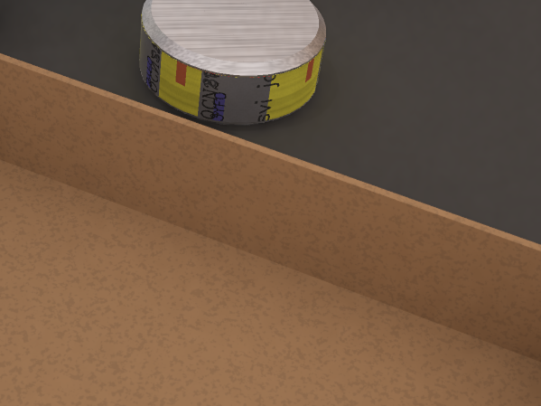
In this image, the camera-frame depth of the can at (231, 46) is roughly 48.5 cm.
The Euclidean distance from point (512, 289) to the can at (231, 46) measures 16.9 cm.
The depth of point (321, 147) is 49.6 cm.
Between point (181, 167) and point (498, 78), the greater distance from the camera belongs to point (498, 78).
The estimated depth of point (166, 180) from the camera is 43.1 cm.
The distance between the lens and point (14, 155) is 45.6 cm.
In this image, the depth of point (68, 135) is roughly 43.6 cm.
